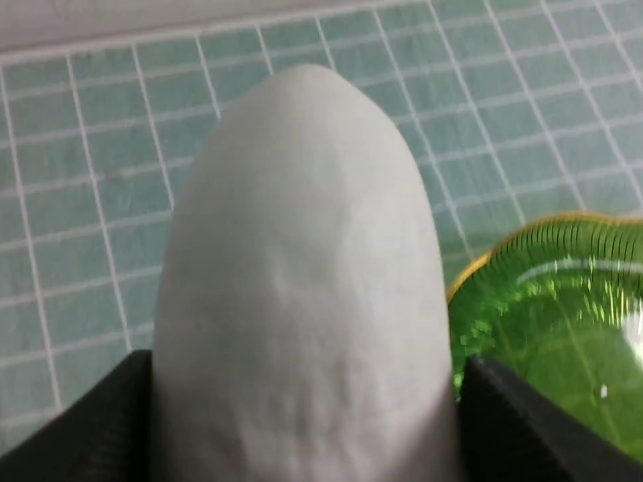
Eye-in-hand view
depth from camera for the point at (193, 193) 4.0 inches
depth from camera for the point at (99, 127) 16.6 inches
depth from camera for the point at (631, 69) 19.3 inches
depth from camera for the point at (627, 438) 15.4 inches
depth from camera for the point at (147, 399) 4.0 inches
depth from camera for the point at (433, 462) 3.6 inches
